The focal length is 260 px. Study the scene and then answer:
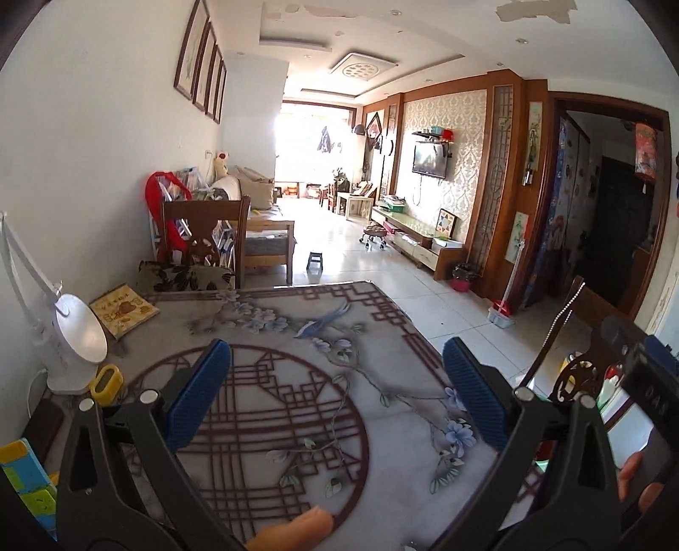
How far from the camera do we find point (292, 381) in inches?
17.30

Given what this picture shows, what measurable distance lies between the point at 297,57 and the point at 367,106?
270.8 cm

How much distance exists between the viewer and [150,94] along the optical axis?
0.749 meters

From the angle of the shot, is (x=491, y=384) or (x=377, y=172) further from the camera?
(x=377, y=172)

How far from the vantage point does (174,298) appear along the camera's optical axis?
0.628 m

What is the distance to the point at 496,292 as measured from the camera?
228.1 cm

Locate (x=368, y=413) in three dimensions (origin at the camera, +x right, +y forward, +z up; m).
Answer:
(0.052, 0.386, -0.248)

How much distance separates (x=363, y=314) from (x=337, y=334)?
0.377ft

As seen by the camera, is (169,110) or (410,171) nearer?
(169,110)

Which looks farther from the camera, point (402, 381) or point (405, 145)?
point (405, 145)

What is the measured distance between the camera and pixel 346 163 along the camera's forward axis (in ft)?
16.997

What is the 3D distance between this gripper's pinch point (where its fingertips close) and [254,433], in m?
0.321

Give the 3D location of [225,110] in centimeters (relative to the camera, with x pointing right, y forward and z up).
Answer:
(-146.6, 274.4, 203.0)

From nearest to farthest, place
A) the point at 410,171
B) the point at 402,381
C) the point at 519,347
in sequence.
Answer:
1. the point at 402,381
2. the point at 519,347
3. the point at 410,171

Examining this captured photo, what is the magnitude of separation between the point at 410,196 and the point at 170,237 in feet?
11.513

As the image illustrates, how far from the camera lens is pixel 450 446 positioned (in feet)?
1.036

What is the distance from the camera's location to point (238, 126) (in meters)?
2.945

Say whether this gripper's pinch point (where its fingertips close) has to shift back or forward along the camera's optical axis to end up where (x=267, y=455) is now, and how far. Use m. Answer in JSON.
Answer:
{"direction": "forward", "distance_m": 0.162}

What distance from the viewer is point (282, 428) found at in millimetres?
343

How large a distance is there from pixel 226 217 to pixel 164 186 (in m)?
0.392

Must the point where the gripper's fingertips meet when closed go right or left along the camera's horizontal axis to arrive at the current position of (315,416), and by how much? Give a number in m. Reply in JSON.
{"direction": "left", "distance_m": 0.035}

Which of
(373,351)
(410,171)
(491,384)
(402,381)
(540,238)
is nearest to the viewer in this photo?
(491,384)

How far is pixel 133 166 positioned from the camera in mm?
765

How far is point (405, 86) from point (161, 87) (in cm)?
357.9

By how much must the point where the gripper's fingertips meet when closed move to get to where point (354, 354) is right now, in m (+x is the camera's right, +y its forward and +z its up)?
(0.036, 0.396, -0.151)

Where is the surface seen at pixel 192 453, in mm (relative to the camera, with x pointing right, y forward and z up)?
(-212, 263, -274)

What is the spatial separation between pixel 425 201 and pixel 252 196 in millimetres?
2391
